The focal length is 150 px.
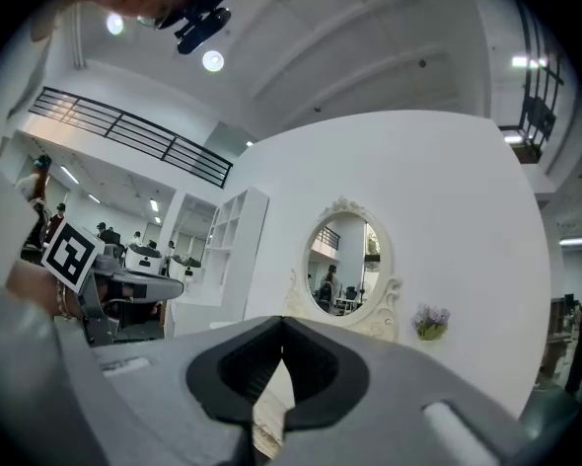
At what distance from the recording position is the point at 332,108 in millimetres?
3626

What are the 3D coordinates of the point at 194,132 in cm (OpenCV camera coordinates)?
(-265.4, -286.1, 329.6)

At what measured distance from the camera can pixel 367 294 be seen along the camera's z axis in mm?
634

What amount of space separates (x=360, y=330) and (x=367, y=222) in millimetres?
533

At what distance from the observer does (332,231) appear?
906 millimetres

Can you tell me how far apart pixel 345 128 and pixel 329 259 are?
1.12 m

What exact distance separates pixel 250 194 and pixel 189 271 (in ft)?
5.52

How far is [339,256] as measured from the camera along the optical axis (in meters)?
0.82

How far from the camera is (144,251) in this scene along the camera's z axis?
1.58 metres

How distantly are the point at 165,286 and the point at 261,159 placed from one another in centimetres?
246.6

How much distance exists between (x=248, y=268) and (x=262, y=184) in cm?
110.1

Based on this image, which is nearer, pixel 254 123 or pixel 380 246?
pixel 380 246

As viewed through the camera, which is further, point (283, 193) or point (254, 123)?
point (254, 123)

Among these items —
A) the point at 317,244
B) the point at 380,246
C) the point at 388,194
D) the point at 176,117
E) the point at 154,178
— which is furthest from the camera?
the point at 176,117

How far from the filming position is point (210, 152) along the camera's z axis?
3410 mm

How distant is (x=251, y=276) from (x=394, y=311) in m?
1.17

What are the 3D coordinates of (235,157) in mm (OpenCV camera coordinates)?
(-1756, -2438, 4326)

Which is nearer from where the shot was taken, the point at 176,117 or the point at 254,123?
the point at 176,117

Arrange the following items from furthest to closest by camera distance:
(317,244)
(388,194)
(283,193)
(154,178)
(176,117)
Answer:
(176,117)
(154,178)
(283,193)
(317,244)
(388,194)

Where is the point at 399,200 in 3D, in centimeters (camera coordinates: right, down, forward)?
(54.6, -16.6, 66.4)

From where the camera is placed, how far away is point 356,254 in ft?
2.48

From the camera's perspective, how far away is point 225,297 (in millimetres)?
1137

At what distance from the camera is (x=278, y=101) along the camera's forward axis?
380.9cm
